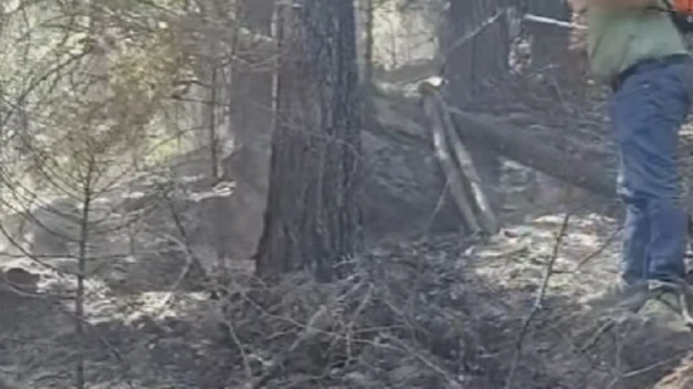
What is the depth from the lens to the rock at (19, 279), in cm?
675.4
